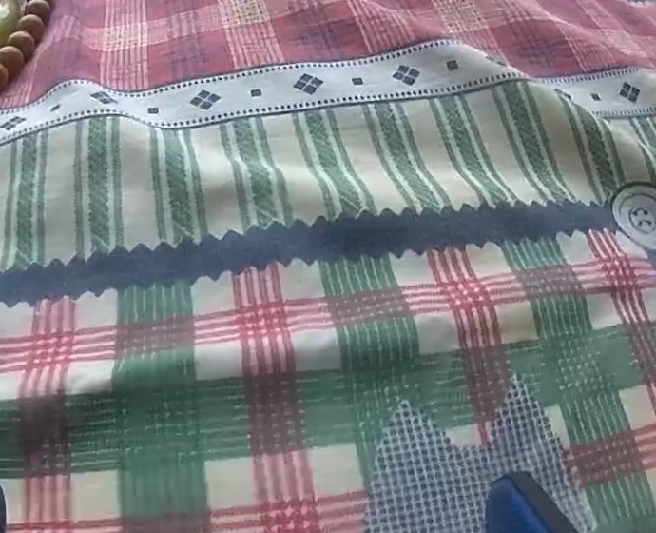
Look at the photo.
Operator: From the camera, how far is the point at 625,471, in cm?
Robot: around 12.1 cm
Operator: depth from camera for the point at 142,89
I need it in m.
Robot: around 0.181 m
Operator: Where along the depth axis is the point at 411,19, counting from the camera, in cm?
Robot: around 20.7 cm
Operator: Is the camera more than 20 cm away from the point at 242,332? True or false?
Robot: false
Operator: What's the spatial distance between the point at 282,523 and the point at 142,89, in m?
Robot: around 0.142 m
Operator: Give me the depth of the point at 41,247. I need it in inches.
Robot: around 5.6 in
